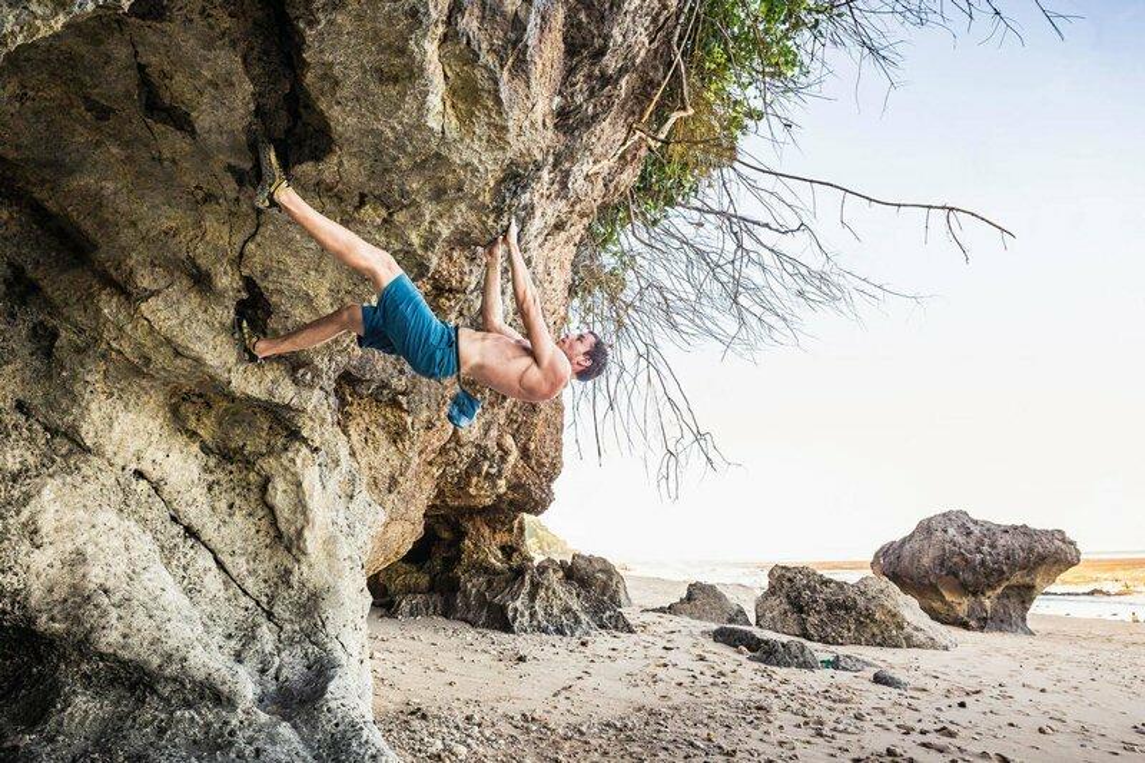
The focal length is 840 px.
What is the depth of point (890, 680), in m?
6.785
